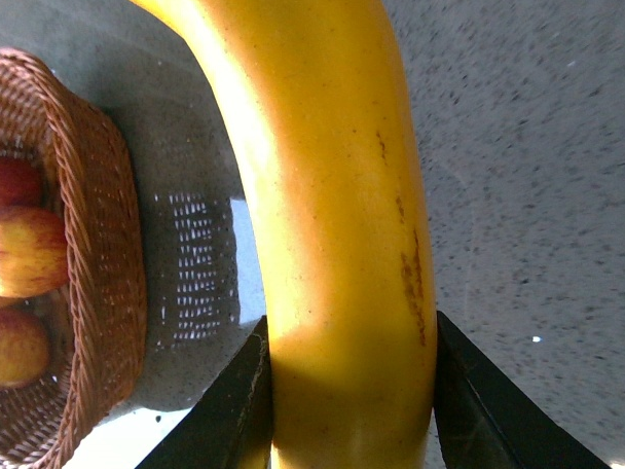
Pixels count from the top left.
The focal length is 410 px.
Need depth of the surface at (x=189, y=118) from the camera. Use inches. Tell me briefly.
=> 12.1 inches from the camera.
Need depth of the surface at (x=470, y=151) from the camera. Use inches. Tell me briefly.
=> 8.3 inches from the camera.
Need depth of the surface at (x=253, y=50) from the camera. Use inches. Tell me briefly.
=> 3.0 inches from the camera.
